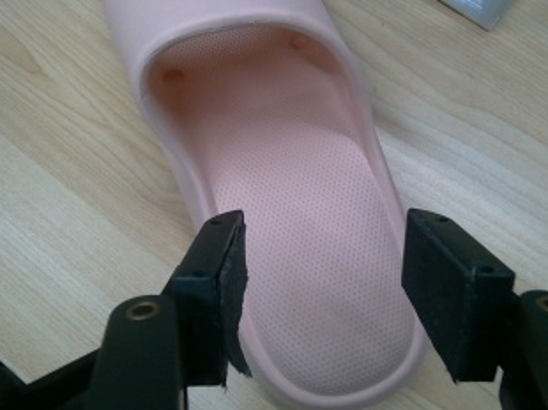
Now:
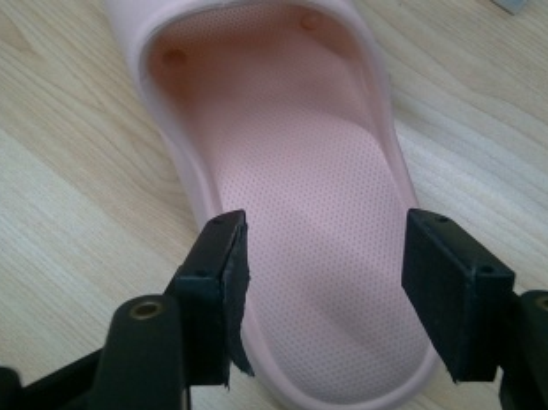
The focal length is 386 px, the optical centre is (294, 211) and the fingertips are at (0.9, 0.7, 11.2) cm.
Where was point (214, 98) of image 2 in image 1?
[210, 113]
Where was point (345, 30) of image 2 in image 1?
[327, 50]
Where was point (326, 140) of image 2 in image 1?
[313, 149]
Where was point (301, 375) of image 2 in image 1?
[295, 370]
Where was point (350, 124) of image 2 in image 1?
[336, 134]
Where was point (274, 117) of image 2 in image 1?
[266, 129]
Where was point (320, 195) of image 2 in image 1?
[309, 200]
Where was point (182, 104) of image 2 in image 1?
[180, 119]
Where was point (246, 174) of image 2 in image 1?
[240, 181]
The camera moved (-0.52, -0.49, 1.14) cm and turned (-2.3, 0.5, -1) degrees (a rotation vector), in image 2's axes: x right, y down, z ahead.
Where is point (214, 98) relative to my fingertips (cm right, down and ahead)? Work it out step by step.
Match in image 1: (210, 113)
Lens distortion: small
Without the rotation = (210, 113) rotated by (2.3, -0.5, 1) degrees = (207, 95)
Disparity in x = 207 - 214 = -7 px, too small to triangulate
Depth ≈ 16.9 cm
Right of the camera = (x - centre x) · depth / focal length = (214 - 294) · 16.9 / 386 = -3.5 cm
Down from the camera = (y - centre y) · depth / focal length = (98 - 211) · 16.9 / 386 = -4.9 cm
Offset = (right, down, depth) - fingertips = (-3.5, -4.9, 16.9) - (0.9, 0.7, 11.2) = (-4.4, -5.6, 5.7) cm
Between the fingers? no
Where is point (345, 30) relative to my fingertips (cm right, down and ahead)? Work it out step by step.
Match in image 1: (327, 50)
Lens distortion: small
Without the rotation = (327, 50) rotated by (2.3, -0.5, 1) degrees = (327, 32)
Disparity in x = 327 - 345 = -18 px
Pixels from centre = 327 - 294 = 33 px
Depth = (focal length · move right - pixels from centre · move ahead) / disparity = (386 · (-0.52) - 33 · 1.14) / (-18) = (-200.72 - 37.62) / (-18) = -238.34 / (-18) = 13.2 cm
Right of the camera = (x - centre x) · depth / focal length = (345 - 294) · 13.2 / 386 = 1.7 cm
Down from the camera = (y - centre y) · depth / focal length = (30 - 211) · 13.2 / 386 = -6.2 cm
Offset = (right, down, depth) - fingertips = (1.7, -6.2, 13.2) - (0.9, 0.7, 11.2) = (0.8, -6.9, 2.0) cm
Between the fingers? no
